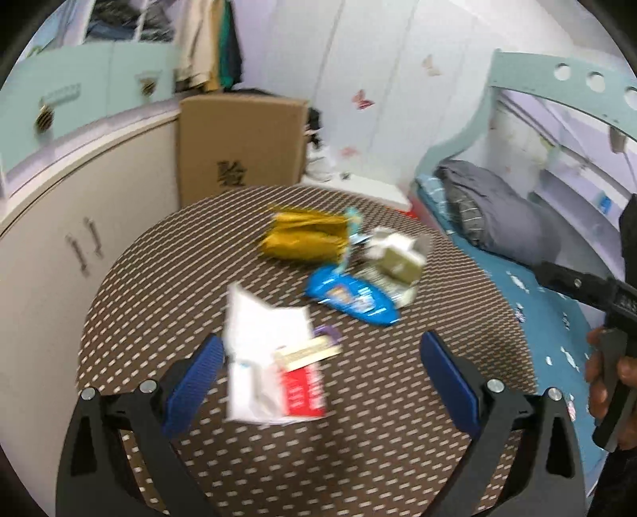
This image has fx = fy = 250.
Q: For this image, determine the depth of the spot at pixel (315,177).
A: 50.6 in
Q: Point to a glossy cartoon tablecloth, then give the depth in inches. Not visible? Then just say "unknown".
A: unknown
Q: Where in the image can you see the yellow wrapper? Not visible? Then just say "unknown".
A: (302,237)
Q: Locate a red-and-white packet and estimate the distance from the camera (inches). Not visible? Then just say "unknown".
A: (304,392), 6.4 in
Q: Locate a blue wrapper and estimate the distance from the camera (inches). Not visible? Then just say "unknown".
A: (352,296), 9.8 in
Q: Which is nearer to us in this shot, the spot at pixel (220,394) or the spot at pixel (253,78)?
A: the spot at pixel (220,394)
